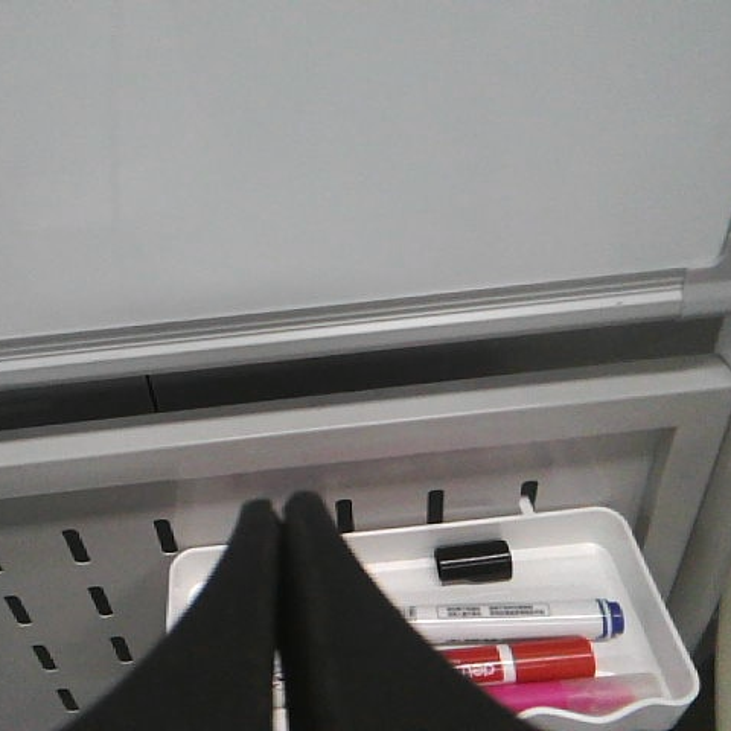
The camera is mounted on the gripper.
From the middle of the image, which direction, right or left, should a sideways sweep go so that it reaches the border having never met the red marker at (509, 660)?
Left.
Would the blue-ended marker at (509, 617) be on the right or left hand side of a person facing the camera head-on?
Left.
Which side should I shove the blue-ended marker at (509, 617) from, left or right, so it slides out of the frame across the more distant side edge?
Right.
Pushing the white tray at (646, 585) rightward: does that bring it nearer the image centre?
No.
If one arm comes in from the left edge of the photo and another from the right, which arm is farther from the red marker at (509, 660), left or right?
Left.
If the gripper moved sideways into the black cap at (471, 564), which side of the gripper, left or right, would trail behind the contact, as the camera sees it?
Left.
